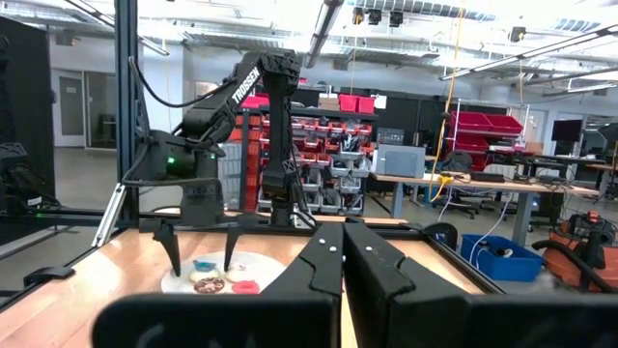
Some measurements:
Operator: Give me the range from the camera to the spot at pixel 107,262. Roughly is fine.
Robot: About 22 inches.
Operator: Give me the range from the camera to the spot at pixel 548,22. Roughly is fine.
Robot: About 155 inches.
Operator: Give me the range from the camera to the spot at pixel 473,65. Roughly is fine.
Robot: About 200 inches.
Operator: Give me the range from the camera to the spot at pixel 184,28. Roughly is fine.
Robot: About 187 inches.
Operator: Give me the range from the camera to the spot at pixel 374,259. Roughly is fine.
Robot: About 3 inches.
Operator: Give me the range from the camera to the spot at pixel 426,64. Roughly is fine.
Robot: About 199 inches.
